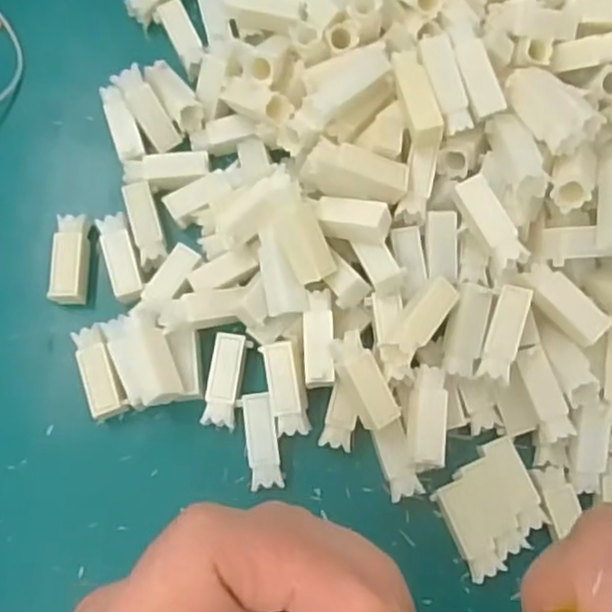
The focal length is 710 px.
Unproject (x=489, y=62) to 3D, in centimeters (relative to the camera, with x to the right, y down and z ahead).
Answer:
(12.0, -15.9, 46.1)

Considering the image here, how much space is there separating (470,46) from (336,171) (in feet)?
0.387

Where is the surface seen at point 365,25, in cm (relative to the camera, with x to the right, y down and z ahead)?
(4.1, -19.3, 49.0)

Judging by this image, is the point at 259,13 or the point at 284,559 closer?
the point at 284,559

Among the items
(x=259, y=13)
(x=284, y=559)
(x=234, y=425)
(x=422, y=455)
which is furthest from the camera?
(x=259, y=13)

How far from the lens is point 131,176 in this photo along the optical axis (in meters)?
0.515

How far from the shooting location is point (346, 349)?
438mm

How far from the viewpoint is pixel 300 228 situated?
1.495 ft

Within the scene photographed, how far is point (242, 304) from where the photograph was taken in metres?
0.466

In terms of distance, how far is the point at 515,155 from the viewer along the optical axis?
44.1 centimetres

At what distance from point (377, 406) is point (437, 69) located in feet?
0.719

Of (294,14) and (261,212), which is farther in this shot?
(294,14)

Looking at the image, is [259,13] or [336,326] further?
[259,13]

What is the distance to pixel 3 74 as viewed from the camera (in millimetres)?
562

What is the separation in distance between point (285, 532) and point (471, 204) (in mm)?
341

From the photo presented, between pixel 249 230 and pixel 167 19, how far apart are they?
0.645 ft

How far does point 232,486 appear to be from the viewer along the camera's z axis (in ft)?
1.529

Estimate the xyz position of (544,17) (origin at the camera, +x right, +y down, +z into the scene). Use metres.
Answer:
(0.161, -0.195, 0.478)

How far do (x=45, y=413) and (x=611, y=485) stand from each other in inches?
14.80

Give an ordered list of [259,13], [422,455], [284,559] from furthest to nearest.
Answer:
1. [259,13]
2. [422,455]
3. [284,559]

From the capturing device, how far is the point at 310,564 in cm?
13.0

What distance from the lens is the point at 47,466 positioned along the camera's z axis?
47.4 centimetres

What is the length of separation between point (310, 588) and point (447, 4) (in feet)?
1.533
